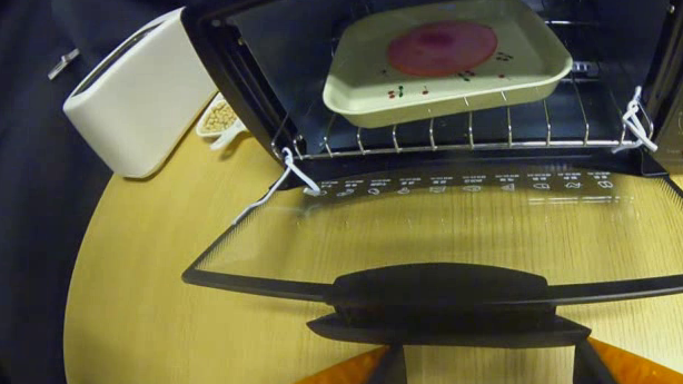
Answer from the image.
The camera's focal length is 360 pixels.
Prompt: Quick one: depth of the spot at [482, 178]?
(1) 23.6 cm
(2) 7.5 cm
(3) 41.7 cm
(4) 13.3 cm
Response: 1

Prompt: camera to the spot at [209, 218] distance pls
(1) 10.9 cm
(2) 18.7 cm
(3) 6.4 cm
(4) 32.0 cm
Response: 4

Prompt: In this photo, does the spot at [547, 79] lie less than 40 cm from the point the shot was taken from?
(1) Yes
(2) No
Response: 1

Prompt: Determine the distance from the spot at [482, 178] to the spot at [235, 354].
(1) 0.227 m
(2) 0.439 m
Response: 1

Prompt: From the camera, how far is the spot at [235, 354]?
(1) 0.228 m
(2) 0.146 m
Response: 1

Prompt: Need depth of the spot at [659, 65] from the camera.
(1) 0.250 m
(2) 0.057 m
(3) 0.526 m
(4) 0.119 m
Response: 4

